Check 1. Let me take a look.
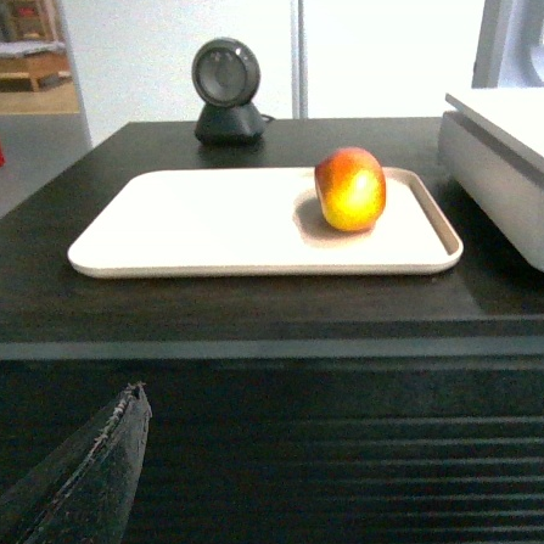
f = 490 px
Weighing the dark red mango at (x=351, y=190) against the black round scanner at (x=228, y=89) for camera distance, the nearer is the dark red mango.
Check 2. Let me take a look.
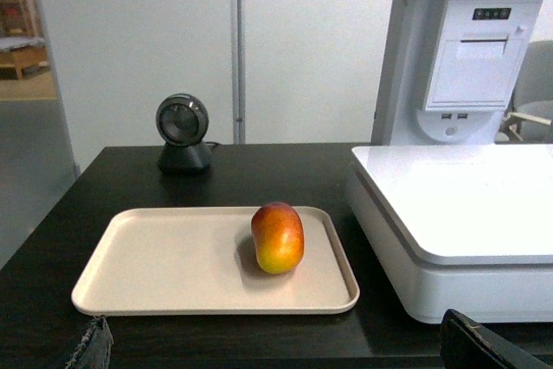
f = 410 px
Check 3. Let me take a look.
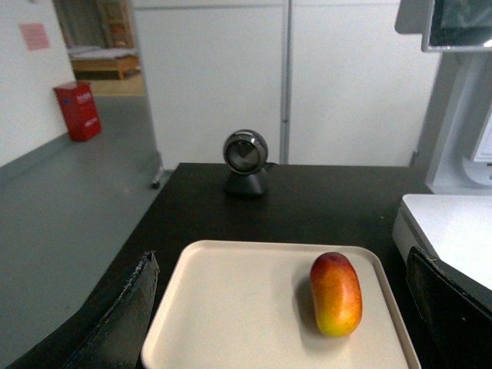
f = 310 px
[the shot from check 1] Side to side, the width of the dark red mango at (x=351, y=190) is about 0.058 meters.
